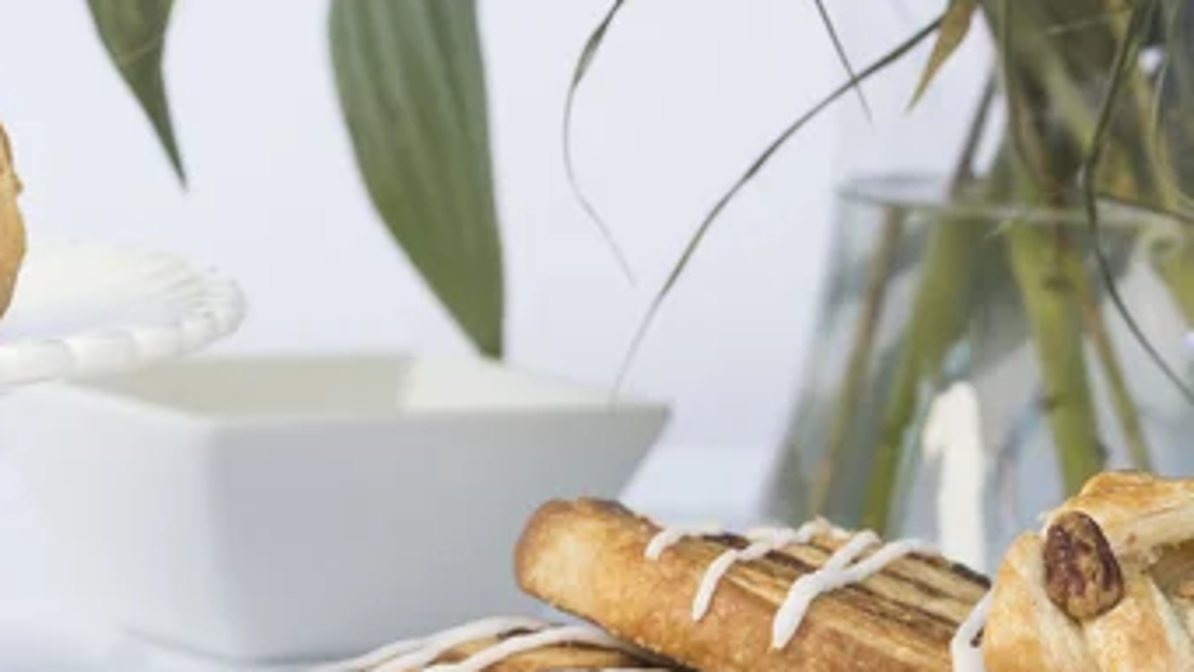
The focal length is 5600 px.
In camera coordinates, the white ceramic bowl at (309, 491) has a depth of 43 in.
